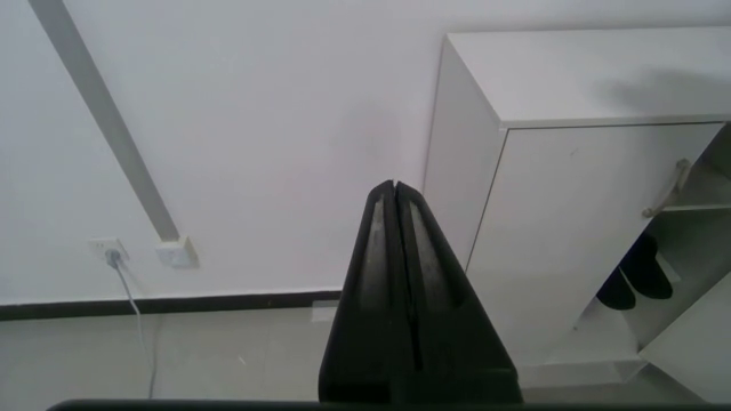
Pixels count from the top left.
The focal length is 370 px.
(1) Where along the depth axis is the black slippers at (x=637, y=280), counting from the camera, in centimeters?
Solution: 68.9
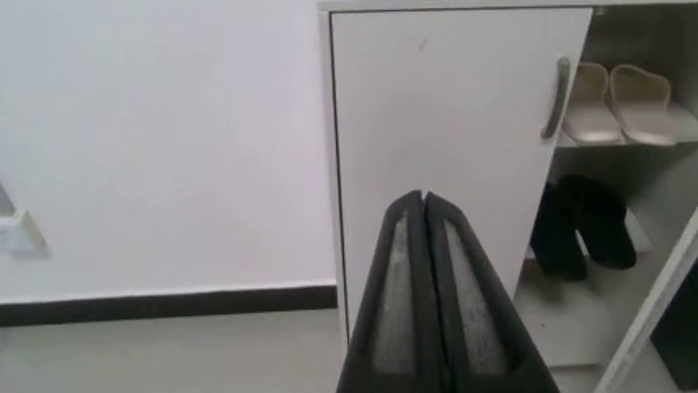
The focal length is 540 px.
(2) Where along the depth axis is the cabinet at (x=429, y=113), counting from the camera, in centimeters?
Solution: 51.9
